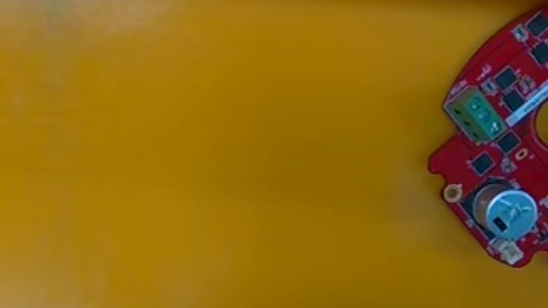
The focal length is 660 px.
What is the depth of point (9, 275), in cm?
23.7
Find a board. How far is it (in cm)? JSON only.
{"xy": [538, 144], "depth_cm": 21.8}
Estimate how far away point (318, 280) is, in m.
0.242
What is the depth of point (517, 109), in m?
0.215
